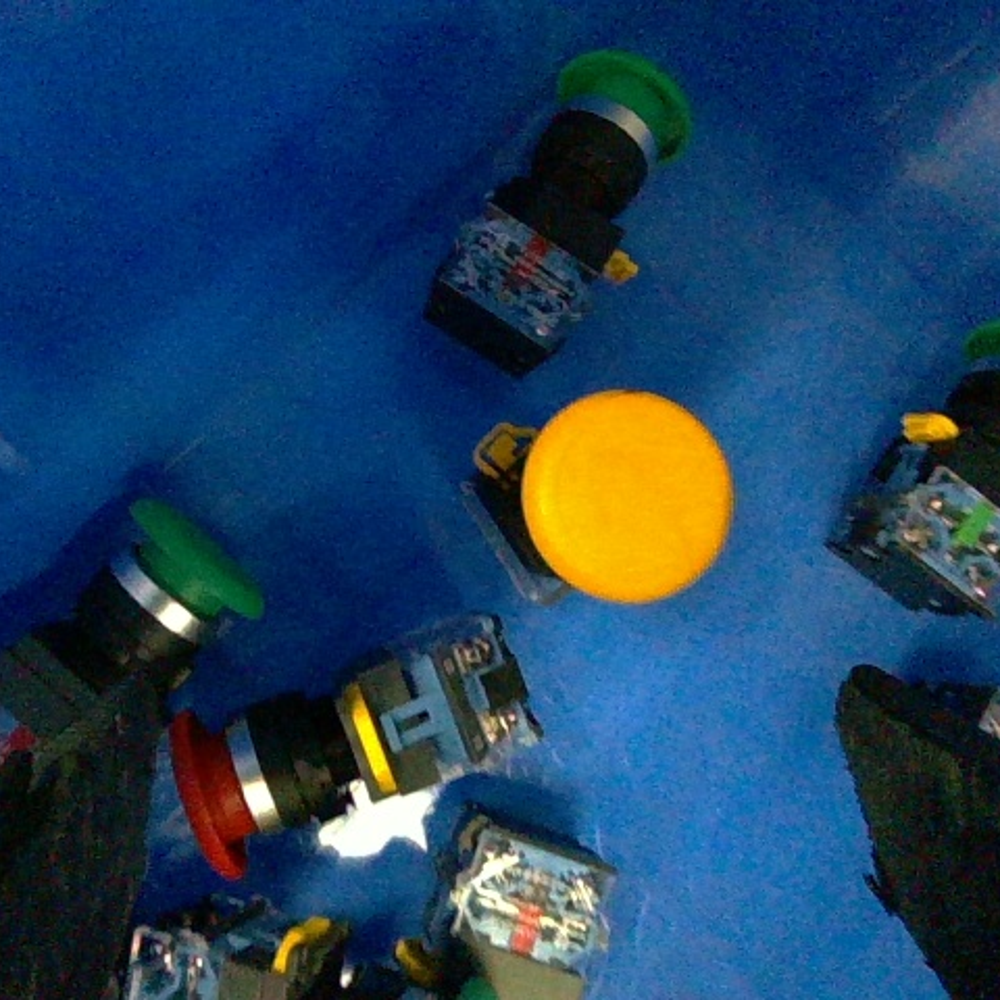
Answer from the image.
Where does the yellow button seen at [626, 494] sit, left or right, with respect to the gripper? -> Right.
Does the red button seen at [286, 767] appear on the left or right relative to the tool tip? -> Left.
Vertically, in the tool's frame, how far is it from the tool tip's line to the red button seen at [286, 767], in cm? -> Down: 6.3 centimetres.
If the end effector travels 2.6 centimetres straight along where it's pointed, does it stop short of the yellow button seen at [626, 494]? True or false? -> True.
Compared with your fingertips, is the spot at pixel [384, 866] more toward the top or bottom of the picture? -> Bottom.
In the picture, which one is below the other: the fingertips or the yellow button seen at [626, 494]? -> The fingertips.
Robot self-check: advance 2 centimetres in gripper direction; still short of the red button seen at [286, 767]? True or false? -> True.
